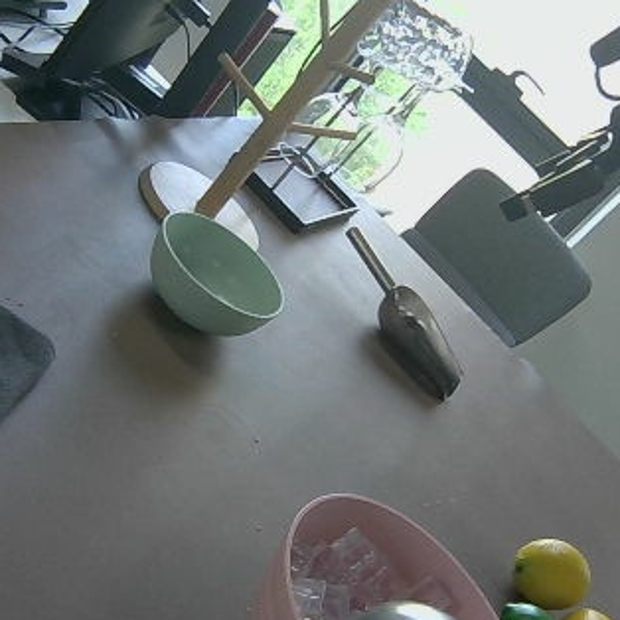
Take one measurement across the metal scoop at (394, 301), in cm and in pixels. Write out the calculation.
Real size ≈ 23.5 cm
Endpoints: (354, 228), (447, 395)
Size in the image = √((447 − 354)² + (395 − 228)²) = 191 px
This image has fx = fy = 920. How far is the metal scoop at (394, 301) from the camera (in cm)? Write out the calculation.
Depth = focal length × real size ÷ size in the image = 920 × 23.5 ÷ 191 = 113.2 cm
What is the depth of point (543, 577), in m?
0.870
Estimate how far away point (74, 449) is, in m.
0.622
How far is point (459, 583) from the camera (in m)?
0.655
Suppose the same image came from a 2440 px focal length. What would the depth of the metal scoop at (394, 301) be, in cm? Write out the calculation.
Depth = focal length × real size ÷ size in the image = 2440 × 23.5 ÷ 191 = 300.2 cm
